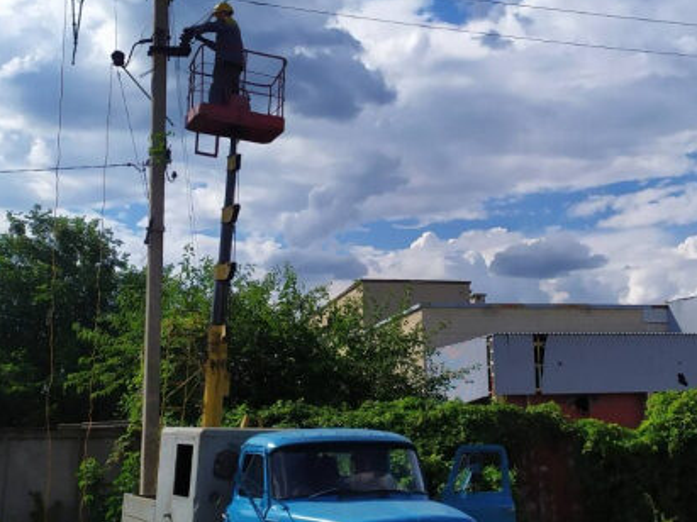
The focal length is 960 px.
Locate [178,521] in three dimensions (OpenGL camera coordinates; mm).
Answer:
(-1590, -2486, -9661)

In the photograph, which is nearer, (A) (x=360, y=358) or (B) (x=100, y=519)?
(B) (x=100, y=519)

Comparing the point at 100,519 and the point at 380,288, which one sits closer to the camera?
the point at 100,519

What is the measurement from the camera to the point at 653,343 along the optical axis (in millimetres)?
30795

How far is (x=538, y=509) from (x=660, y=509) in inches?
68.3

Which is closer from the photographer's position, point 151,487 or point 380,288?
point 151,487

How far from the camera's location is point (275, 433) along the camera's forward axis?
9.10 metres

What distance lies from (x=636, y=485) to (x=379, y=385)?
626 centimetres

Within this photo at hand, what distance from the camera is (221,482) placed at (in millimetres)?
9419

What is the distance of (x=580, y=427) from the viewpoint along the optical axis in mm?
13257

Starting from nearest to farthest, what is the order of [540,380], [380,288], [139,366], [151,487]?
[151,487] → [139,366] → [540,380] → [380,288]

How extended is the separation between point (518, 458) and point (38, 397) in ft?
85.2

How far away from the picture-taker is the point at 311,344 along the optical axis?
17787mm

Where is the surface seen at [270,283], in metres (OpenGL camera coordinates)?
(-1.43, -0.42, -18.55)

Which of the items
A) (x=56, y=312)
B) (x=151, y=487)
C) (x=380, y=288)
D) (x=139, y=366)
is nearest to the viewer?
(x=151, y=487)

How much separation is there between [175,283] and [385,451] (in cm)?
1016

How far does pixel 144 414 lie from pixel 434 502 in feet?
18.5

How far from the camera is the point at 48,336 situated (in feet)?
117

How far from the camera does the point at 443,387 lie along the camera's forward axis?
788 inches

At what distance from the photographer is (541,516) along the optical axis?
12.9 metres

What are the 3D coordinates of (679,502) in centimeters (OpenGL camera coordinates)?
(459, -337, -1307)

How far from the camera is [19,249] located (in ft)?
124

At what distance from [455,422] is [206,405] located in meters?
3.27
